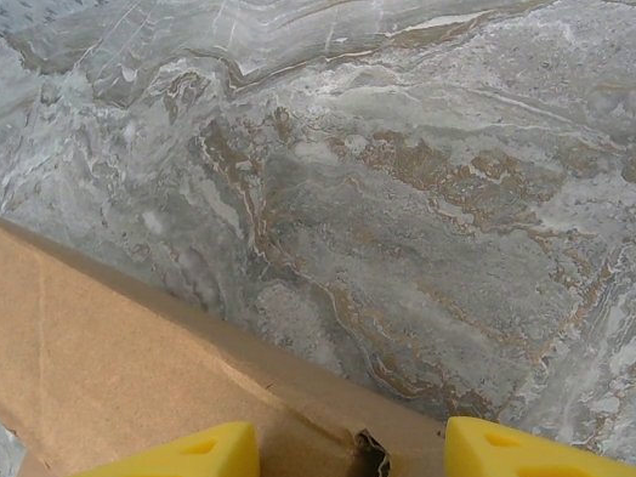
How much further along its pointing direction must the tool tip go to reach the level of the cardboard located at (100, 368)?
About 32 mm.

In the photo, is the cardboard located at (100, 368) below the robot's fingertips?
No.

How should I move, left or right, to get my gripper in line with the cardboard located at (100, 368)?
The cardboard located at (100, 368)? left.

